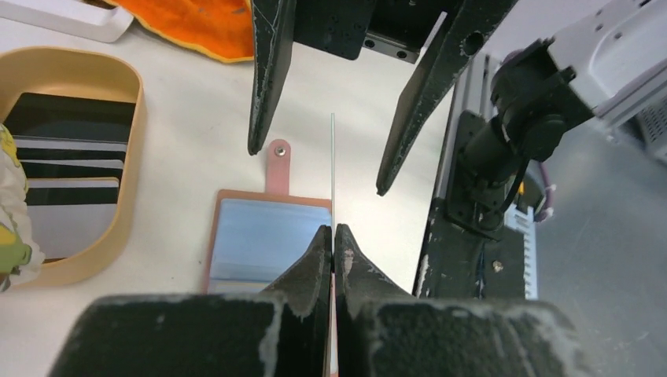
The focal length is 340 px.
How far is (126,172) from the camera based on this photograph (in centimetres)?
23.3

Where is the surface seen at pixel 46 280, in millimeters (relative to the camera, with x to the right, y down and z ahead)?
(-178, 55, 205)

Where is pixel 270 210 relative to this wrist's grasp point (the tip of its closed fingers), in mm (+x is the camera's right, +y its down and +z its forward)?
(-57, -1, 144)

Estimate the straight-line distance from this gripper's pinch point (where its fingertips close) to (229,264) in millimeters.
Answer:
140

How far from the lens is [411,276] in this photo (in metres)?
0.31

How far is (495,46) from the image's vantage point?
610mm

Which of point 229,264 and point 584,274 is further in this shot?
point 584,274

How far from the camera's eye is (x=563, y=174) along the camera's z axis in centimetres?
48.3

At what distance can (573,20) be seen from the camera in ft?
1.78

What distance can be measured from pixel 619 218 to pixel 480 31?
1.572 feet

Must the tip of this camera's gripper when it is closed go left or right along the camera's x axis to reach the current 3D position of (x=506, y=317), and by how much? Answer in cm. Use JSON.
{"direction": "right", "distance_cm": 1.8}

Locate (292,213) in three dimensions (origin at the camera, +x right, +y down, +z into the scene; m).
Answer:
(-0.041, 0.021, 0.298)

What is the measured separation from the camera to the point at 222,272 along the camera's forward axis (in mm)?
253

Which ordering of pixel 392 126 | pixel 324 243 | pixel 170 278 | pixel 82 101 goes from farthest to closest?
pixel 82 101 > pixel 170 278 > pixel 392 126 > pixel 324 243

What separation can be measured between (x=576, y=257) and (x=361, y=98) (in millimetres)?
320

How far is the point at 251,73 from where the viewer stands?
1.277 ft

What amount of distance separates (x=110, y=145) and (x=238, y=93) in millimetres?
142

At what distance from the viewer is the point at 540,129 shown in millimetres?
307

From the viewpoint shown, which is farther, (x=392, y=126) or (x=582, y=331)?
(x=582, y=331)

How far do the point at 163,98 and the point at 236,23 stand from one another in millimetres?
143

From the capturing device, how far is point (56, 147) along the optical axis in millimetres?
253

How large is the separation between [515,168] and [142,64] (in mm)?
410

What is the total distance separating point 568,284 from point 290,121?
35.1cm

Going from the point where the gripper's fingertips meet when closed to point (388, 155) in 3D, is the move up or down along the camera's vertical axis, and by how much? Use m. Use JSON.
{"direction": "up", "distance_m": 0.035}

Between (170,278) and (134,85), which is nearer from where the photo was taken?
(170,278)

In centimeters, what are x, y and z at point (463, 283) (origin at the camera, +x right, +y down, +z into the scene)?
(12.0, 9.0, 32.5)

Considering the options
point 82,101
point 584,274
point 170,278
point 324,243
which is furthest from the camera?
point 584,274
